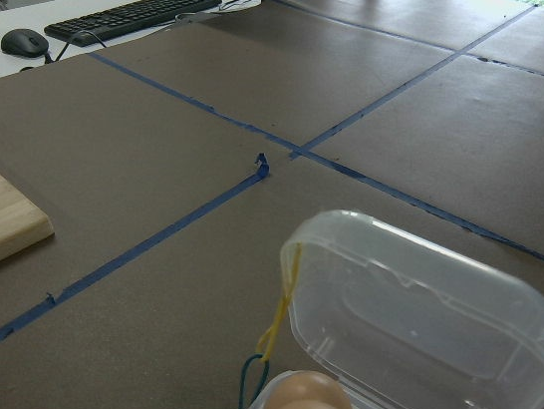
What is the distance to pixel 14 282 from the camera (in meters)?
0.327

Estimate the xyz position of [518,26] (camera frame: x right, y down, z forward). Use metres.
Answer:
(0.453, -0.327, 0.839)

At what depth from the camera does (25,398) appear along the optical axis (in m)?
0.258

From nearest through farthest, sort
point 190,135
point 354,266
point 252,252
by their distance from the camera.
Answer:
1. point 354,266
2. point 252,252
3. point 190,135

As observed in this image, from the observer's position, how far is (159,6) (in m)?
1.202

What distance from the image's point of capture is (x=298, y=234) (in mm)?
174

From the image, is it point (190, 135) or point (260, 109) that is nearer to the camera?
point (190, 135)

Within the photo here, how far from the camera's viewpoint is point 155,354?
28.1cm

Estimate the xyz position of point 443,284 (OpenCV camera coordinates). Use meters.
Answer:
(0.055, 0.026, 0.146)

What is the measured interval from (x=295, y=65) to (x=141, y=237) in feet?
1.299

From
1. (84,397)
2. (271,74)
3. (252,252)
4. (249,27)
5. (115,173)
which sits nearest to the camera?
(84,397)

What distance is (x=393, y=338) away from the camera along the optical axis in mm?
221

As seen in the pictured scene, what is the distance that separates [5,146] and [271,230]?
0.297 meters

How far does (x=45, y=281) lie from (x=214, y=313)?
0.124 meters

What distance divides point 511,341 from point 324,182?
0.271 metres

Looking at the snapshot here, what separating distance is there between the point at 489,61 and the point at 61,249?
2.112 ft

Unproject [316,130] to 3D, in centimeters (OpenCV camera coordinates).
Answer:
(4.9, -8.2, 50.9)

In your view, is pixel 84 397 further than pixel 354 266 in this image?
Yes

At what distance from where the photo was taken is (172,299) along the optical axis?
0.316 metres

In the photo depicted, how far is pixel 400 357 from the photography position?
228 millimetres

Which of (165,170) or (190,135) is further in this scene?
(190,135)

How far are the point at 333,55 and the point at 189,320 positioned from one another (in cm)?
51.8

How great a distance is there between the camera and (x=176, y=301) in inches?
12.40
